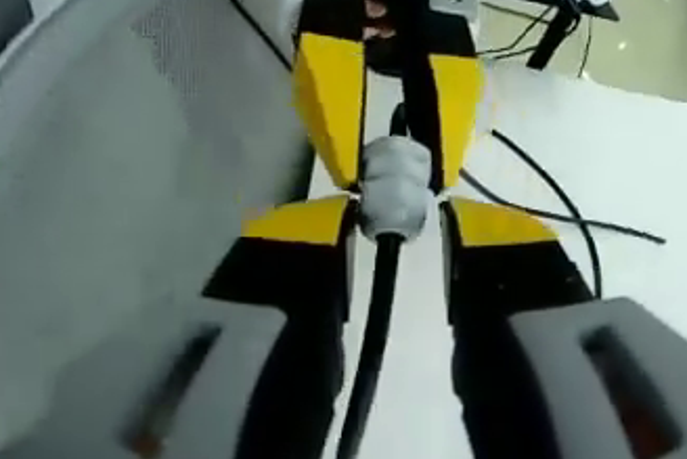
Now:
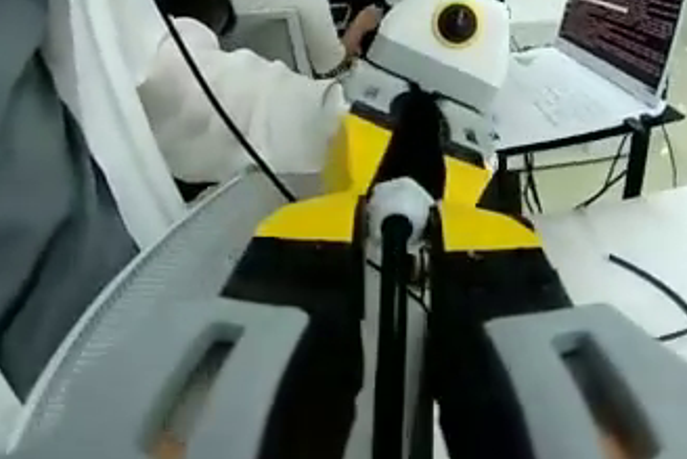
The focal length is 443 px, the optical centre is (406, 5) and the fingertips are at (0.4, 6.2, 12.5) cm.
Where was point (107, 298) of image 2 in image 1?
out of view
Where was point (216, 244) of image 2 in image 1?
[122, 12]
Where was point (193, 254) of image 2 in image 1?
[95, 22]
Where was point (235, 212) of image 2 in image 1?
out of view
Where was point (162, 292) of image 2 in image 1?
[52, 70]
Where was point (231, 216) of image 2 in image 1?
out of view
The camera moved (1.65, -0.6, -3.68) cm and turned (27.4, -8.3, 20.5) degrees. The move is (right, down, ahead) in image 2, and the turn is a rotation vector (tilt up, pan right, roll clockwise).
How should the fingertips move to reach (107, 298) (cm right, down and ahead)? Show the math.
Same point in image 1: out of view, so can't triangulate
Depth by eye ~ 13.9 cm
Right of the camera ~ -14.3 cm
Down from the camera ~ 14.0 cm
Offset = (right, down, depth) - fingertips = (-14.3, 14.0, 13.9) - (0.4, 6.2, 12.5) = (-14.7, 7.8, 1.4) cm
Between the fingers? no
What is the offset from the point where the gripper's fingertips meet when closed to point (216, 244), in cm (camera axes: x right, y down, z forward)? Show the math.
Same point in image 1: (122, 12)
Lens distortion: too large to triangulate
Depth by eye ~ 21.9 cm
Right of the camera ~ -11.4 cm
Down from the camera ~ 14.3 cm
Offset = (right, down, depth) - fingertips = (-11.4, 14.3, 21.9) - (0.4, 6.2, 12.5) = (-11.8, 8.1, 9.4) cm
Between the fingers? no
